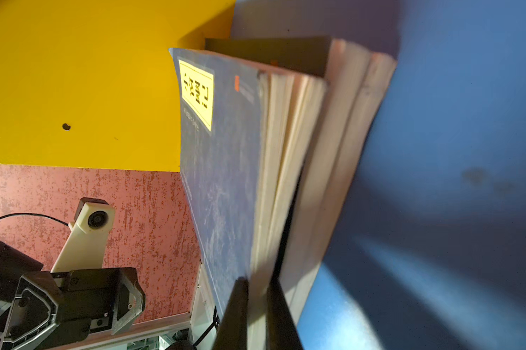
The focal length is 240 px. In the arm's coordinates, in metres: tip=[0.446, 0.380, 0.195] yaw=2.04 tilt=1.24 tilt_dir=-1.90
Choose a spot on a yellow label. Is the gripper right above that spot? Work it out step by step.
Yellow label: at (196, 78)
Going straight down, the gripper lands at: (296, 286)
Gap right in the image ≈ -0.049 m
Gap up in the image ≈ 0.114 m
Image right, in the arm's axes = (cos(yaw), sin(yaw)) = (cos(2.04), sin(2.04)) = (-0.452, 0.892)
Image up, in the arm's axes = (-sin(yaw), cos(yaw)) = (-0.892, -0.452)
Move = gap right · image right + gap up · image up = -0.049 · (-0.452, 0.892) + 0.114 · (-0.892, -0.452) = (-0.080, -0.095) m
New position = tip + move = (0.446, 0.380) + (-0.080, -0.095) = (0.366, 0.285) m
Distance to move = √((-0.080)² + (-0.095)²) = 0.124 m
Lined up (within 0.02 m)? 0.124 ≥ 0.02, so no
